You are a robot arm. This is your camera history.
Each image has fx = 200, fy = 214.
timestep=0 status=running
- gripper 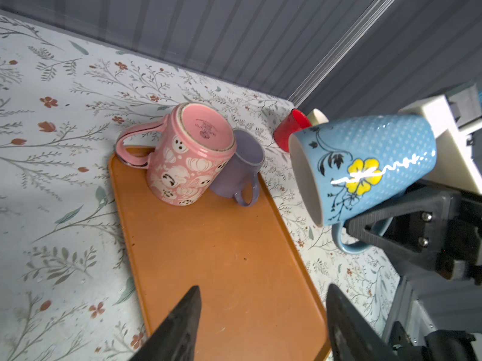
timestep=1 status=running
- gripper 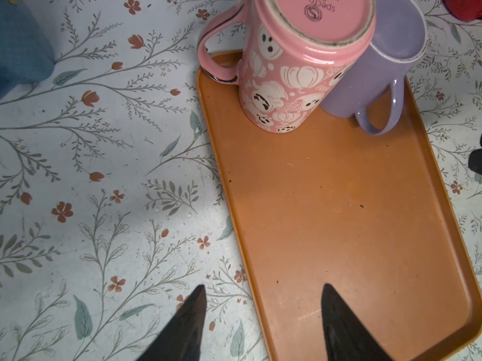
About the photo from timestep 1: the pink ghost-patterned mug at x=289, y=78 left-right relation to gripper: right
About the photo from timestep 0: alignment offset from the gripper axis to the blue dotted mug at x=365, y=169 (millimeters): 74 right, 30 up
